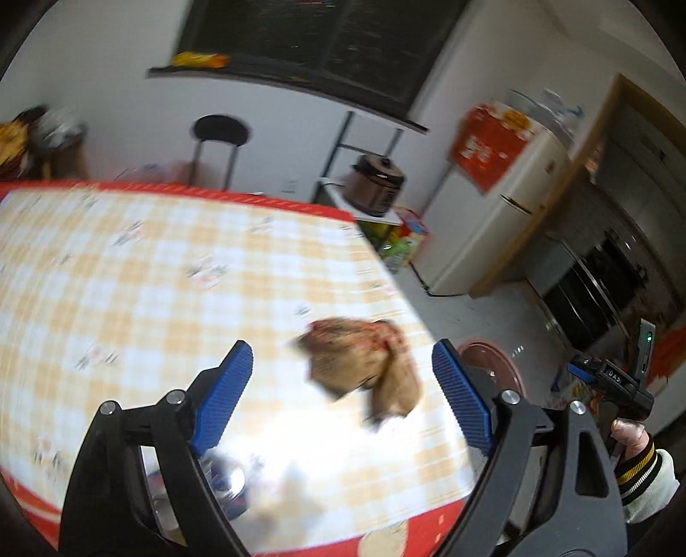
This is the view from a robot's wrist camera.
Q: The spot at pixel (399, 296) and the spot at pixel (522, 324): which one is nearer to the camera?
A: the spot at pixel (399, 296)
Q: How far off is the spot at pixel (508, 462) from whoever took this picture? A rough figure will do.
A: 5 centimeters
Q: Give the depth of the spot at pixel (142, 239) relative to the camera. A rough figure will do.
A: 36 centimeters
